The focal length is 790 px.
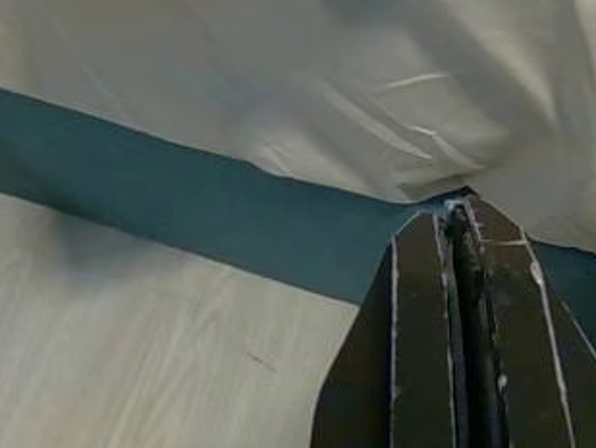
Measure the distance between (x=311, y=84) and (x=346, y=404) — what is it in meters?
0.367

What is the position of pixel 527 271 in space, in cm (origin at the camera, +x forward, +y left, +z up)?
(8.5, -2.5, -0.5)

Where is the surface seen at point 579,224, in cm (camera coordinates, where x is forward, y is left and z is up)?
(43.4, -16.1, 0.0)

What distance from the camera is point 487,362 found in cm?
7.7

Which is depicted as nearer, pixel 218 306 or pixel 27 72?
pixel 27 72

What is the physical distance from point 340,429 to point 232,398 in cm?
59.8

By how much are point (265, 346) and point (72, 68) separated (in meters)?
0.291

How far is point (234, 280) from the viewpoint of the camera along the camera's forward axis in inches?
27.81

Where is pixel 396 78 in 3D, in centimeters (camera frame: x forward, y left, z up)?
(40.5, -5.2, 7.7)

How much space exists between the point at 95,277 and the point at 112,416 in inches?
5.01

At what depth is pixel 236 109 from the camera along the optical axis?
0.469 m

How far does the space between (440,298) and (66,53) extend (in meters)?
0.448

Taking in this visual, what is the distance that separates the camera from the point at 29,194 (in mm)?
723

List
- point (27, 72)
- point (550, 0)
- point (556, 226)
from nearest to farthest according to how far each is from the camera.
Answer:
point (550, 0), point (556, 226), point (27, 72)

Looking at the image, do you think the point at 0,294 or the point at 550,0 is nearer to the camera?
the point at 550,0

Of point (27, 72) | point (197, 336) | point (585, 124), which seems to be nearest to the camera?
point (585, 124)

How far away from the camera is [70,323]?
2.298 feet

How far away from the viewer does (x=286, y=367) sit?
669 millimetres

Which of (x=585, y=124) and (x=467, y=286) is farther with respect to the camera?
(x=585, y=124)

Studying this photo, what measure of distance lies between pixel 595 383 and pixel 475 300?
1.5 cm

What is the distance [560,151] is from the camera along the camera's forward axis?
1.307ft

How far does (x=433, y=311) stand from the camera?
82mm

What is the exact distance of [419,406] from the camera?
0.073 metres
